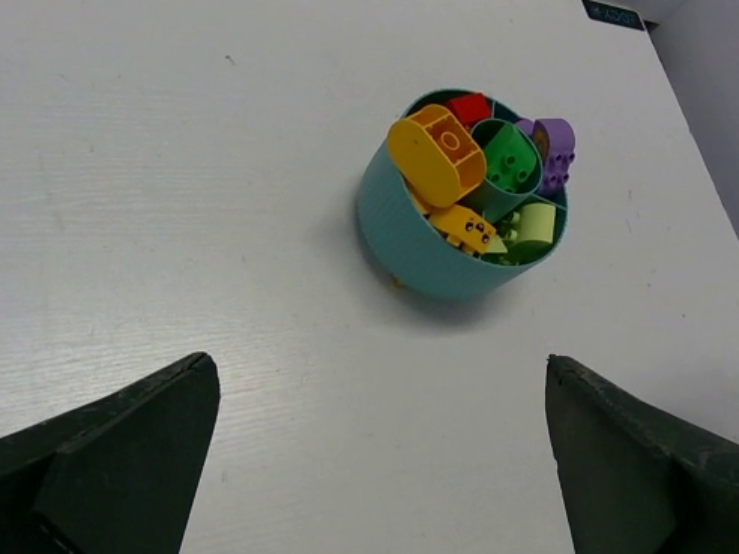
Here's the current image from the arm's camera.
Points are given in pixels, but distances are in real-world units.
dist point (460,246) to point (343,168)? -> 0.150 m
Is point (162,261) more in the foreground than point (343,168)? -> Yes
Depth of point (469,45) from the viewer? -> 0.629 m
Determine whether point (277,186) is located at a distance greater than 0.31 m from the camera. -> Yes
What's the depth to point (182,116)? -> 0.458 m
